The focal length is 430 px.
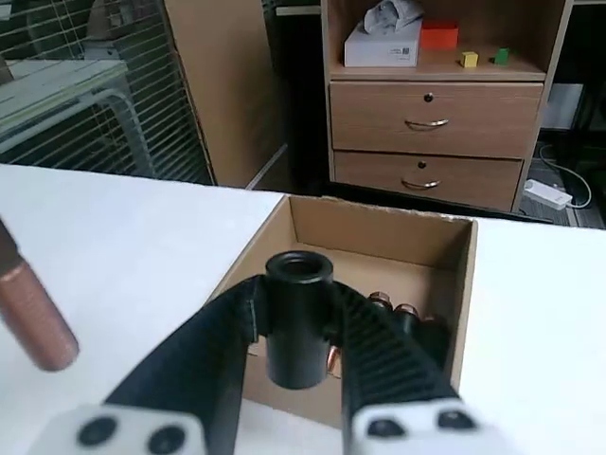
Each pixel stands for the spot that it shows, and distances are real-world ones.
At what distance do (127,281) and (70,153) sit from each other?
2.241 feet

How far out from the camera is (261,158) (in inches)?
56.09

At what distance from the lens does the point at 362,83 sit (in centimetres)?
108.5

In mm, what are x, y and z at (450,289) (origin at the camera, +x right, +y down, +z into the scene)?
(107, 48, 330)

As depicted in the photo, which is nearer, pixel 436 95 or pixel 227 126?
pixel 436 95

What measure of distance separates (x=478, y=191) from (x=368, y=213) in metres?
0.940

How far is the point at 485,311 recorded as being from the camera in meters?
0.315

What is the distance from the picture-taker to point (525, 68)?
1.001 meters

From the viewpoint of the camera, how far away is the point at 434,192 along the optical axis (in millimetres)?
1223

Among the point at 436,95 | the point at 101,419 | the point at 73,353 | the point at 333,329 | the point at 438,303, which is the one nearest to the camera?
the point at 101,419

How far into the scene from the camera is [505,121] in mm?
1039

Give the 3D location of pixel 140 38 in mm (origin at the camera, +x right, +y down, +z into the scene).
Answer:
(-392, -435, 985)

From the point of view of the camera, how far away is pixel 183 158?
3.795ft

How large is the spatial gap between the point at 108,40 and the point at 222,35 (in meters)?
0.317

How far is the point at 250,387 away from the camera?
26.4cm

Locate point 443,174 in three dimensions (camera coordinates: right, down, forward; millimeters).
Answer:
(366, -146, 1181)

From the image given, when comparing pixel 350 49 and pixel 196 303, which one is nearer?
pixel 196 303

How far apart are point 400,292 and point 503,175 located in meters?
0.930

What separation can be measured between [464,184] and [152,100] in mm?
845

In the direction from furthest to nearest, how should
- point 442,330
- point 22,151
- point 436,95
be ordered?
1. point 436,95
2. point 22,151
3. point 442,330

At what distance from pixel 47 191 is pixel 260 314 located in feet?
1.610

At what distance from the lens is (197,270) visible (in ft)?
1.230

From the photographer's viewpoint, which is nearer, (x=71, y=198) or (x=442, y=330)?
(x=442, y=330)
